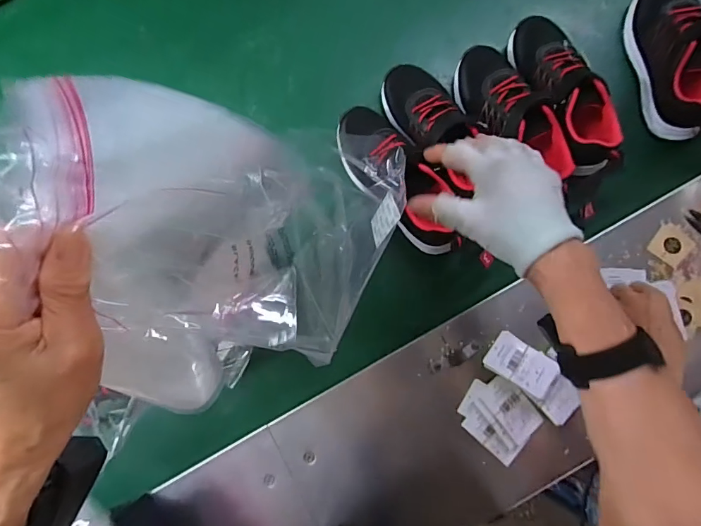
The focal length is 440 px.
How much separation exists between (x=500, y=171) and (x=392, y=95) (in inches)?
12.15

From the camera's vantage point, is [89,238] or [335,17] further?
[335,17]

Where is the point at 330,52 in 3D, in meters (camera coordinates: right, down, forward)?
(-0.030, -0.325, 0.659)

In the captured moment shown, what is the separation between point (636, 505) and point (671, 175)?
48.9cm

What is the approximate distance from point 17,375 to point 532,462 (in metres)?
0.652

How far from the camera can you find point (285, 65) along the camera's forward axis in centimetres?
65.8

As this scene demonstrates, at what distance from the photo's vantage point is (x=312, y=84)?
2.147 ft

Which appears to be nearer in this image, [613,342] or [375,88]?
[613,342]

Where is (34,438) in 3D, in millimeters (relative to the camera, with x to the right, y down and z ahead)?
(-149, 82, 212)

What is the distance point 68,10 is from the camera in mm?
677

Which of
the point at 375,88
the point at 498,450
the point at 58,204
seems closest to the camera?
the point at 58,204

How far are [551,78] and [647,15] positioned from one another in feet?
0.559

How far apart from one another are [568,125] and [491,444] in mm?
429

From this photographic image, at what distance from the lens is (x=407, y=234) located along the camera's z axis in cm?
60.2

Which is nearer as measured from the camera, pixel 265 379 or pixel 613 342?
pixel 613 342

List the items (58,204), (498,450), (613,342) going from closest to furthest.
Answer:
(58,204) → (613,342) → (498,450)

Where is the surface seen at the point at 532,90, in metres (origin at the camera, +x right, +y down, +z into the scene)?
(0.247, -0.234, 0.577)

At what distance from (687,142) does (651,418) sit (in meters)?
0.506

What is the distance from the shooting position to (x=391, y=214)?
0.345 m

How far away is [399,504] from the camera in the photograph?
0.643 meters

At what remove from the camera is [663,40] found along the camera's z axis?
0.564m

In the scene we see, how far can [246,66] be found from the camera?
66.3cm

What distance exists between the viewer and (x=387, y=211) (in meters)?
0.351
